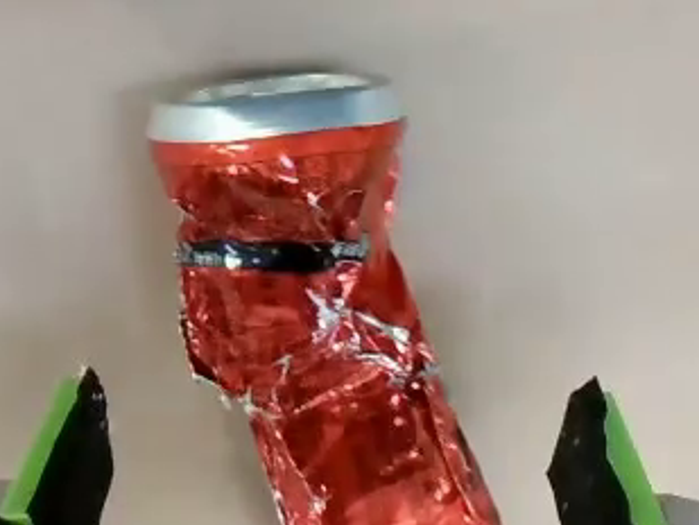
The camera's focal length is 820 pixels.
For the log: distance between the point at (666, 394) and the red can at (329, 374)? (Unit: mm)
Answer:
116 millimetres.
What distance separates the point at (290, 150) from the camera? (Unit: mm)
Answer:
146 millimetres.
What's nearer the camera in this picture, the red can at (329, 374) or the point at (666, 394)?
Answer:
The red can at (329, 374).
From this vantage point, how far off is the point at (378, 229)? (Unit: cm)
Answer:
15.8 centimetres.
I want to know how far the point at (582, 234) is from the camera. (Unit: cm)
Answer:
20.5 centimetres.
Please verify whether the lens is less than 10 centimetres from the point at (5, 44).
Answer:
No.
